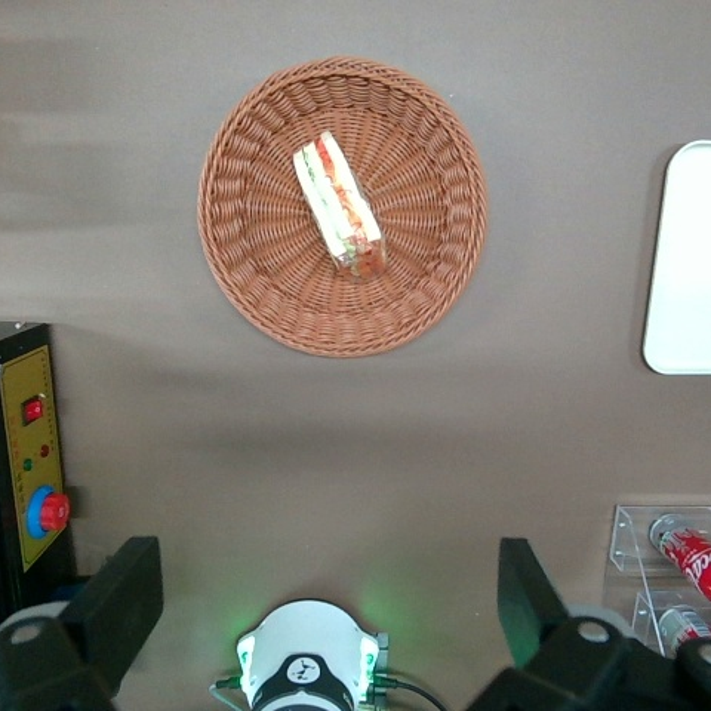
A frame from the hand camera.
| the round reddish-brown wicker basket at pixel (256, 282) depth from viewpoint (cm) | 63 |
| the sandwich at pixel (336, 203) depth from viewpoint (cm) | 54 |
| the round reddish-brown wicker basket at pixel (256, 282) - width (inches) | 12 |
